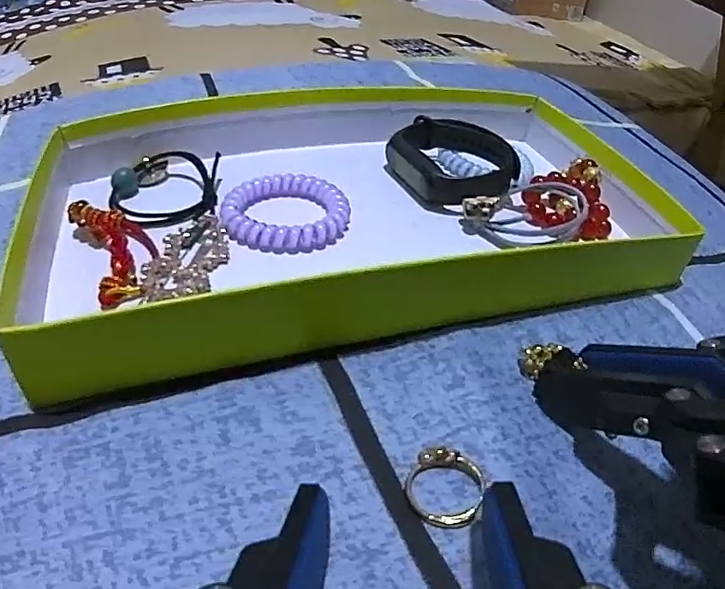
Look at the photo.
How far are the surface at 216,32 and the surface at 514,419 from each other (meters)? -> 0.795 meters
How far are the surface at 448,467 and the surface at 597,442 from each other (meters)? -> 0.051 meters
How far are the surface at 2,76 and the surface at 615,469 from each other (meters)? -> 0.853 meters
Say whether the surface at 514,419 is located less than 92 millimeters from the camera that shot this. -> no
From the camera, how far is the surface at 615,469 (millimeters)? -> 142 millimeters
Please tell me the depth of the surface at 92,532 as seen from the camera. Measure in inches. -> 4.5 inches
